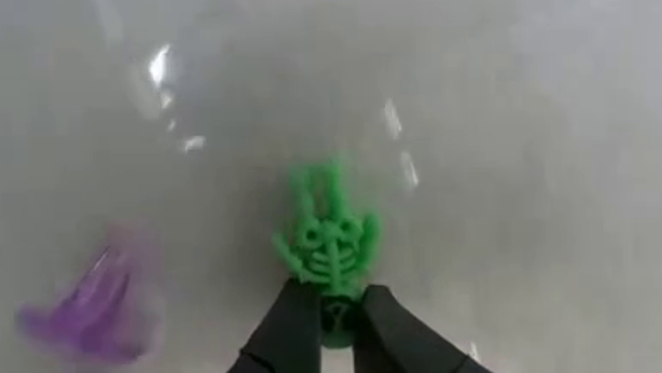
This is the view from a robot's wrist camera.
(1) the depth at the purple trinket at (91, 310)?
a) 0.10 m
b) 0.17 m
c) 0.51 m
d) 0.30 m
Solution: a)
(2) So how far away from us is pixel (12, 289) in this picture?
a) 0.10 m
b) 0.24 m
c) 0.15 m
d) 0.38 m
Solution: a)
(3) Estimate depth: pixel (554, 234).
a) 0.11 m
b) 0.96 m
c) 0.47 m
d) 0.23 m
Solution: a)
